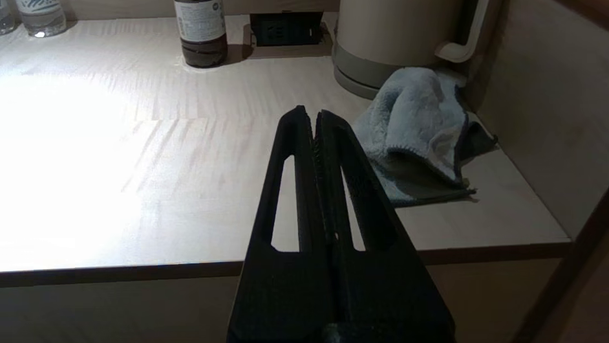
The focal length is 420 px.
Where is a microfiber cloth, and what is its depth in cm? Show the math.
Position in the image: (418, 135)
Endpoints: (392, 74), (457, 198)
Size in the image = √((457 - 392)² + (198 - 74)²) = 140 px
Physical size ≈ 13.0 cm
Depth = focal length · physical size / size in the image = 420 · 13.0 / 140 = 39.0 cm
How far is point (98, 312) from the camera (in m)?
0.35
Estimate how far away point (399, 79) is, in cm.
38.7
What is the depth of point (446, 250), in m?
0.34
